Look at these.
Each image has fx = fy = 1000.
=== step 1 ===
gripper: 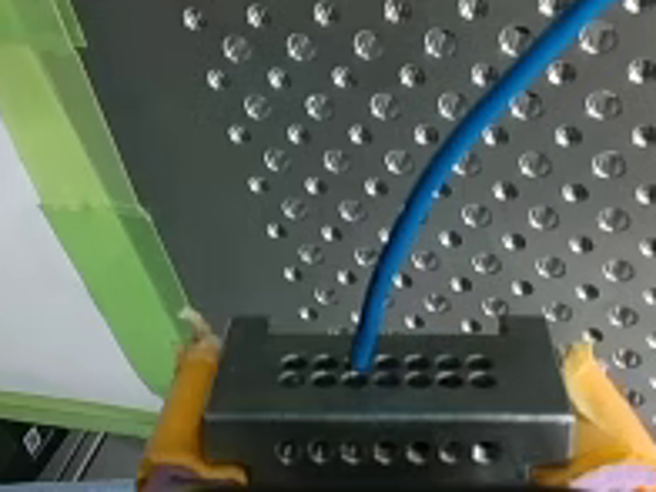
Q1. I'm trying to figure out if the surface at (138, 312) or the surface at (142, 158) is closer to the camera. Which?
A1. surface at (142, 158)

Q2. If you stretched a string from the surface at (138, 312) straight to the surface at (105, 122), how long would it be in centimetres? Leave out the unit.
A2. 9.7

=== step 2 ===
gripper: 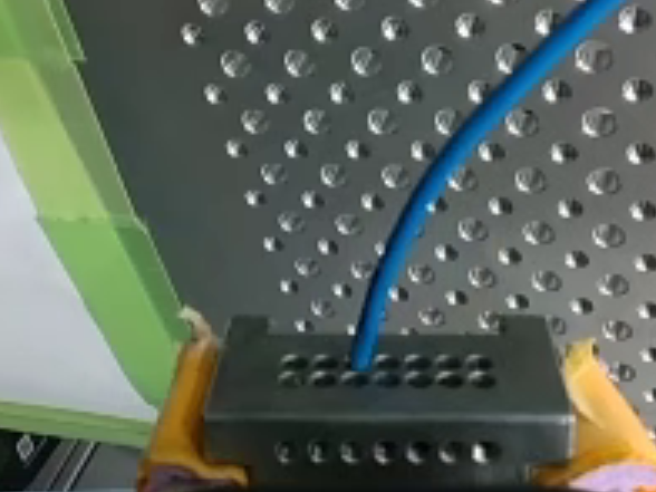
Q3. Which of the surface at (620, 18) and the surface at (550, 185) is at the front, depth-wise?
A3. surface at (620, 18)

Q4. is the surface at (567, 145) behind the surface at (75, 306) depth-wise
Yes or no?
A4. no

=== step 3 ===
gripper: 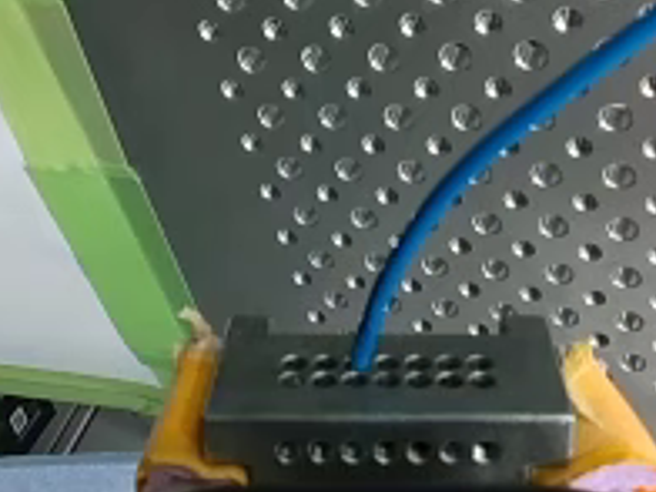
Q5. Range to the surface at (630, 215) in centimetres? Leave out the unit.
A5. 28.5

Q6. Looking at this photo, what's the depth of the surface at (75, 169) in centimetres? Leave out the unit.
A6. 35.0

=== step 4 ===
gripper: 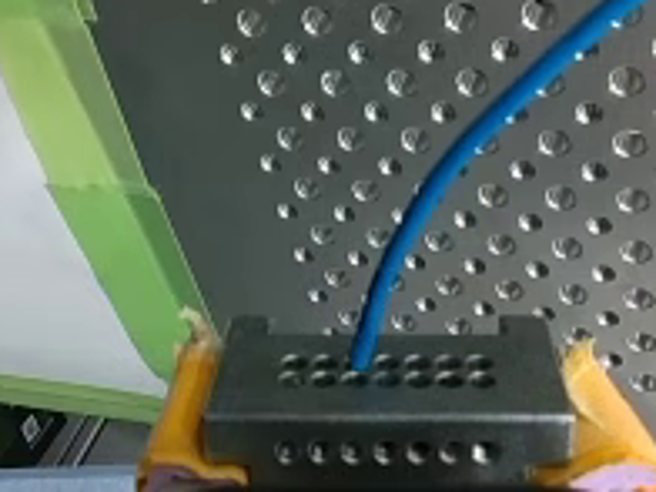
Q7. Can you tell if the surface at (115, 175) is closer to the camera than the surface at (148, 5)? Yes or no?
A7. no

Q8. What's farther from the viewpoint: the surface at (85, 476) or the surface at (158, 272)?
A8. surface at (85, 476)

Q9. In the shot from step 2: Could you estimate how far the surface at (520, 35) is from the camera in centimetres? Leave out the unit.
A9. 25.1

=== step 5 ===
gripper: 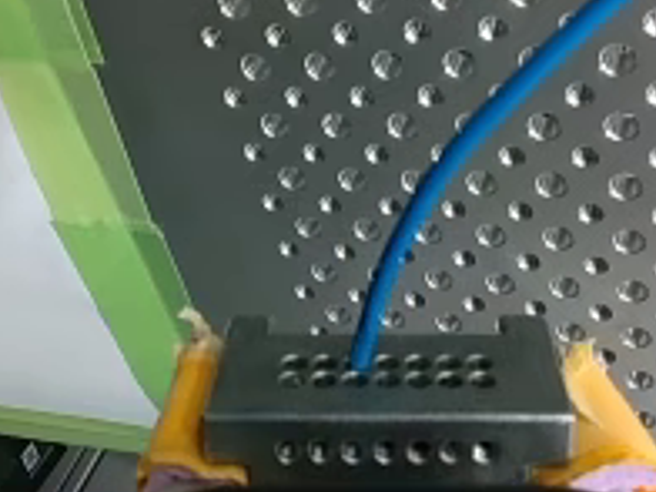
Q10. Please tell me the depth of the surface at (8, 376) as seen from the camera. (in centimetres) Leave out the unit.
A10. 46.3

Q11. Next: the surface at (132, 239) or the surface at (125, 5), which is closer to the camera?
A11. surface at (125, 5)

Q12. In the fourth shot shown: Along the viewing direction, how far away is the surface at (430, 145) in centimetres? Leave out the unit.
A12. 29.1

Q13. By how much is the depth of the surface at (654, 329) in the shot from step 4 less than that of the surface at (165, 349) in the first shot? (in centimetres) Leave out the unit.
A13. 9.7

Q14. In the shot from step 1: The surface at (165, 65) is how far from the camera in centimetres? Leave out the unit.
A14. 30.1

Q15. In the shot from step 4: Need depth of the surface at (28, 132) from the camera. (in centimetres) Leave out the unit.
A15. 34.6

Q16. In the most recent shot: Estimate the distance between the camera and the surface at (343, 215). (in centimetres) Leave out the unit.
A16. 31.7

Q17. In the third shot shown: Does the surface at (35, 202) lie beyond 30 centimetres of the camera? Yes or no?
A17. yes

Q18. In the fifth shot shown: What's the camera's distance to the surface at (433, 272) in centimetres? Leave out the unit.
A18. 32.2

